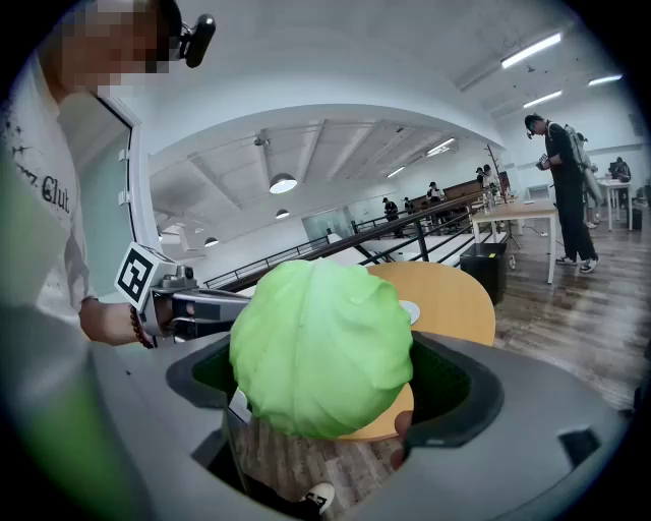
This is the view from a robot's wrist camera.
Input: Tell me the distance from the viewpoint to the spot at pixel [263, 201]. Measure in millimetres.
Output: 6195 mm
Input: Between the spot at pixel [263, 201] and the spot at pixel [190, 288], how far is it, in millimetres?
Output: 6908 mm
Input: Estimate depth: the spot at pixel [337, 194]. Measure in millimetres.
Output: 7137 mm
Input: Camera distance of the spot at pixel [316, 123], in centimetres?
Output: 272 cm
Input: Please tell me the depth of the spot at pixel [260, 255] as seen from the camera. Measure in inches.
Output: 253 in
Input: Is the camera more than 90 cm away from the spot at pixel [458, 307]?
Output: no
